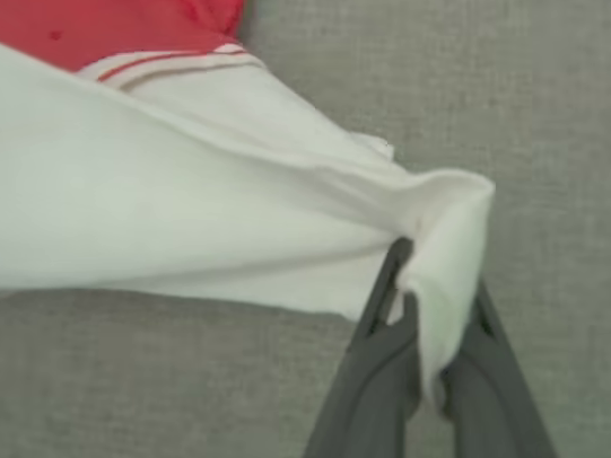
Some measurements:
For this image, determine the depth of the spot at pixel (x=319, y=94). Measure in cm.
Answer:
Seen from the camera, the spot at pixel (x=319, y=94) lies at a depth of 18cm.
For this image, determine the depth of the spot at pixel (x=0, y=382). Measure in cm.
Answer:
Seen from the camera, the spot at pixel (x=0, y=382) lies at a depth of 18cm.
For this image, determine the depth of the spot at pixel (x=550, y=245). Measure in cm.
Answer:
Seen from the camera, the spot at pixel (x=550, y=245) lies at a depth of 15cm.
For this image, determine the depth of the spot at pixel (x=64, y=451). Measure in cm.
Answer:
Seen from the camera, the spot at pixel (x=64, y=451) lies at a depth of 17cm.
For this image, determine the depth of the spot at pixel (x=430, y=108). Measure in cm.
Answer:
Seen from the camera, the spot at pixel (x=430, y=108) lies at a depth of 17cm.
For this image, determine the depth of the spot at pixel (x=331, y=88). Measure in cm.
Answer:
Seen from the camera, the spot at pixel (x=331, y=88) lies at a depth of 18cm.
